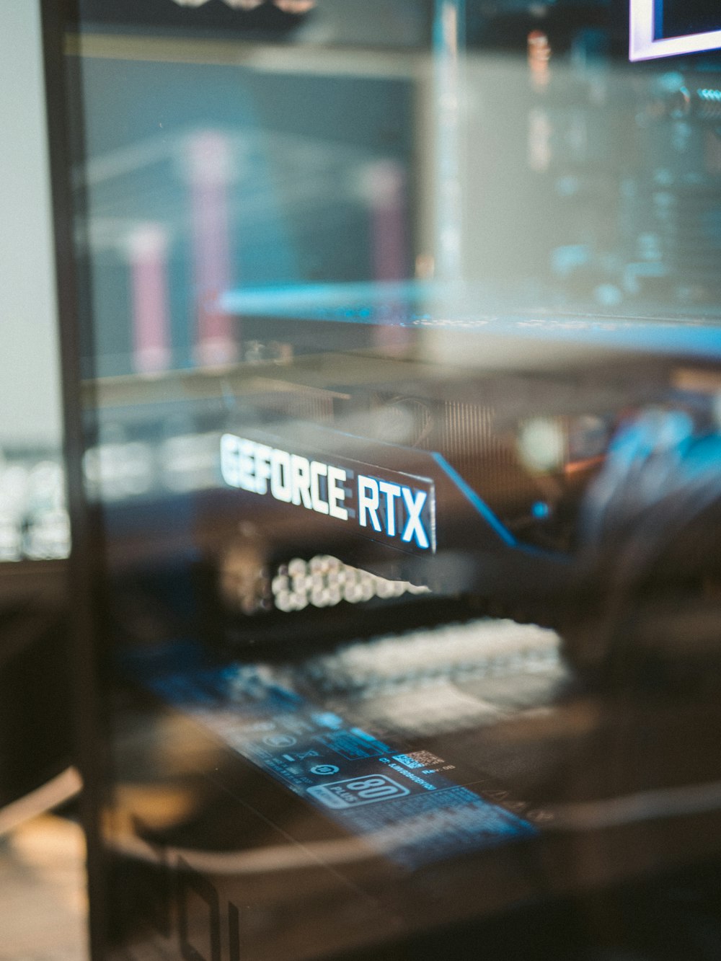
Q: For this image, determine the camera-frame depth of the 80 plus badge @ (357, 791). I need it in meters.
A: Roughly 0.388 m from the viewpoint.
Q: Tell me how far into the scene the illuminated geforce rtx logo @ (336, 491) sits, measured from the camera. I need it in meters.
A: About 0.403 m from the camera.
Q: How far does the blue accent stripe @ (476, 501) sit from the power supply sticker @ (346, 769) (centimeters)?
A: It's about 8.0 cm.
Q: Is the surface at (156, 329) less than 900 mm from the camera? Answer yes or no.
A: yes
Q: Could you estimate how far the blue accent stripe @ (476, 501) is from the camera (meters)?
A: It's roughly 0.368 m from the lens.
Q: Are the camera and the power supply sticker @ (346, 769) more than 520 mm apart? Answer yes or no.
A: no
